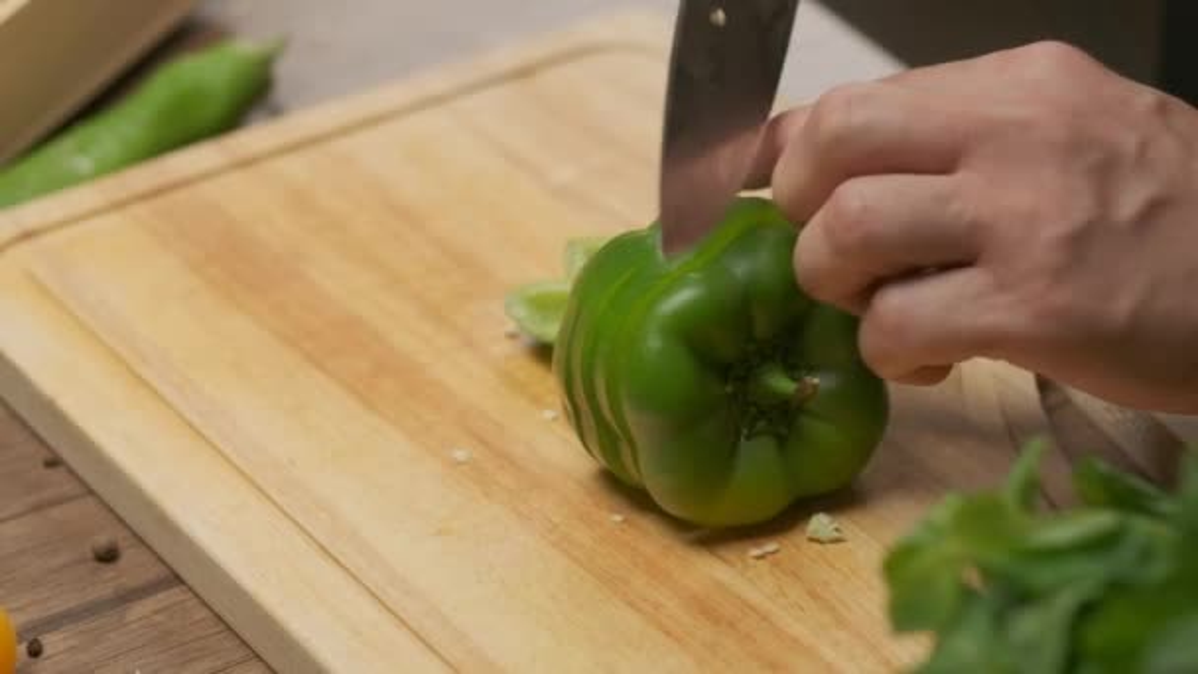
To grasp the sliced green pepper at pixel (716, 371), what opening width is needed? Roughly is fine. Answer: 8 centimeters.
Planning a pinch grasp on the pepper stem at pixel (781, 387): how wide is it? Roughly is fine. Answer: 1 centimeter.
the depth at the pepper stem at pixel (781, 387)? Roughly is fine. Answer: 81 centimeters.
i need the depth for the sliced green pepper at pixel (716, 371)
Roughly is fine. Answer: 81 centimeters.
